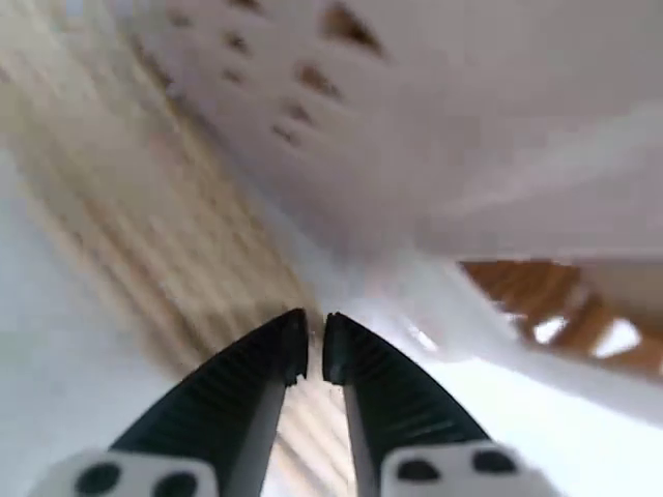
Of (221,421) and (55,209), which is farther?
(55,209)

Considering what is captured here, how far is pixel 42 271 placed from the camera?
0.398 ft

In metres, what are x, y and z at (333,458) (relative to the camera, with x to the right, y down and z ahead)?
(-0.002, 0.061, 0.136)

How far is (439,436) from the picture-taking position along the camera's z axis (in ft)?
0.270

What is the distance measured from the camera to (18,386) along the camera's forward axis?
119 millimetres

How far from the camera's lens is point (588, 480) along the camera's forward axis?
15.2 cm

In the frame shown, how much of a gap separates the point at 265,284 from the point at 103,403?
0.052 m

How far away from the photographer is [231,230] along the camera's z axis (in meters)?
0.132

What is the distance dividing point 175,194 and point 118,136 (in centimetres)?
2.1

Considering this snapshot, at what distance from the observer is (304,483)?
0.133 meters

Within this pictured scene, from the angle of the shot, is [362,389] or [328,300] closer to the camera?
[362,389]

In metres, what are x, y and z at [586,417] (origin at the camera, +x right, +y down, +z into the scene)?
(0.081, 0.055, 0.154)

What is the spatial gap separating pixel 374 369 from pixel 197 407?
3.7 cm

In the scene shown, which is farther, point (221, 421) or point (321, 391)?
point (321, 391)

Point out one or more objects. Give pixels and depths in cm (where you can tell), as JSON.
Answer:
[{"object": "loose chopsticks", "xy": [135, 208], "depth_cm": 12.6}, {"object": "basket wall", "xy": [312, 124]}]

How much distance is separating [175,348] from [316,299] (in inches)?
1.62

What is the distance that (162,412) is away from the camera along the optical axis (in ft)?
0.291

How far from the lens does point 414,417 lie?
0.088m
